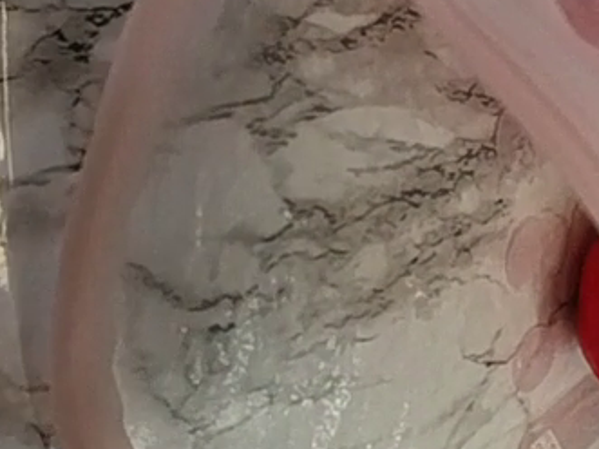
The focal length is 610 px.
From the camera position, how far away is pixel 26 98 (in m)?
0.109

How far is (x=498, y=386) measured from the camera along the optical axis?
0.199 meters

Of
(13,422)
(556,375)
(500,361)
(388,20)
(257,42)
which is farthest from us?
(556,375)

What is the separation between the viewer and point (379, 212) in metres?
0.161

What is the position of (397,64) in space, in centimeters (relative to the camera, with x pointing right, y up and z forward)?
(2.6, 4.3, 16.0)

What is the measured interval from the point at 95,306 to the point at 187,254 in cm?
2.3

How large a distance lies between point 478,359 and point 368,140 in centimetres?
8.5

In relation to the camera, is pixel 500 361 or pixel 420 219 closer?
pixel 420 219

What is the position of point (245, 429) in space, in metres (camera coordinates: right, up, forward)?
(-0.013, -0.050, 0.144)

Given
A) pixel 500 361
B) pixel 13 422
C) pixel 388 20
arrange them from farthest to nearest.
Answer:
pixel 500 361, pixel 388 20, pixel 13 422

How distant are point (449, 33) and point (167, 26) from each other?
3.41 inches

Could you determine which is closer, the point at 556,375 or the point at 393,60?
the point at 393,60

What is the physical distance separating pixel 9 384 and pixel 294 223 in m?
0.075

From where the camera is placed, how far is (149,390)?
0.425 feet

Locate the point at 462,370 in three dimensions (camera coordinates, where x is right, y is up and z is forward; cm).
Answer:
(5.1, -4.7, 18.7)

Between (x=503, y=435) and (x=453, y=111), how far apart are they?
0.118m

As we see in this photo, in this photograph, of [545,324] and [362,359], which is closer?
[362,359]

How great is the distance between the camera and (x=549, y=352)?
215mm

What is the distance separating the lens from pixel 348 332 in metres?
0.159

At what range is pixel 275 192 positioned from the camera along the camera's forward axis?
0.469ft

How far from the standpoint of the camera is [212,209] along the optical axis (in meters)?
0.134

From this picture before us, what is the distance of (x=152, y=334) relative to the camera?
0.423ft

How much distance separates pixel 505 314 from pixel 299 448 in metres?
0.086
